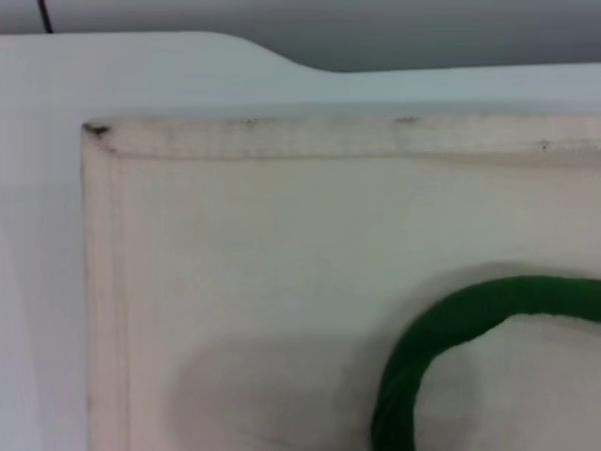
Find the distance between the spot at pixel x=187, y=326 and the camera. In centimetres, please. Reply in plain English.
Answer: The spot at pixel x=187, y=326 is at a depth of 14.8 cm.
Checking: how far is the spot at pixel x=381, y=208 from my camera right now in centimetres? Reply in plain English.
Answer: The distance between the lens and the spot at pixel x=381, y=208 is 14.5 cm.
Say the depth of the spot at pixel x=152, y=413. In centimetres, please. Reply in plain English.
Answer: The depth at the spot at pixel x=152, y=413 is 14.8 cm.
